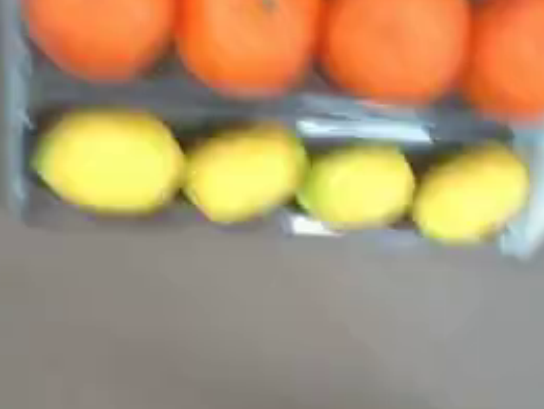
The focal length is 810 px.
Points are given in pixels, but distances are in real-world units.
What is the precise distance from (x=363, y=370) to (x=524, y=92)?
0.788 feet

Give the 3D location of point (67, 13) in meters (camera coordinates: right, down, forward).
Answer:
(-0.091, -0.084, 0.364)

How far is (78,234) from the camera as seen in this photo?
1.722ft

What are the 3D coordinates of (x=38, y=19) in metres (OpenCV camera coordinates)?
(-0.106, -0.083, 0.368)

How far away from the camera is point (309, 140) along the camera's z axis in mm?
529

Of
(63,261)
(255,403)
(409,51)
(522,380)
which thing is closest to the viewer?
(409,51)

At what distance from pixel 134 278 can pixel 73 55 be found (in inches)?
7.80

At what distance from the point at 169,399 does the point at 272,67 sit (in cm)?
25.8

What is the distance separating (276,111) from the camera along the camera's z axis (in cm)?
50.7

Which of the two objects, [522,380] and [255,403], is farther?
[522,380]

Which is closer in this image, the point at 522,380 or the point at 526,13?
the point at 526,13

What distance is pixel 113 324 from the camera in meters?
0.535

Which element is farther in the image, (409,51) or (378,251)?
(378,251)

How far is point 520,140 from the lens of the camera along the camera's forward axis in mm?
565

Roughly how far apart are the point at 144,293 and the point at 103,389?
0.072 metres

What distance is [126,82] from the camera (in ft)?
1.528

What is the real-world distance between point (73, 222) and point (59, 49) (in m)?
0.171

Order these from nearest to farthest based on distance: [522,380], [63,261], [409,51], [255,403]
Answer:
[409,51] → [63,261] → [255,403] → [522,380]

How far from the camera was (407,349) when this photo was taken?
0.590 meters

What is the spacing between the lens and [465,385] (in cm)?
60.4

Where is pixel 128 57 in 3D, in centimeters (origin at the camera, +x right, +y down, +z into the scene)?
(-6.7, -6.7, 37.9)

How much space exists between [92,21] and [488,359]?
0.394m

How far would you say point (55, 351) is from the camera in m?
0.527
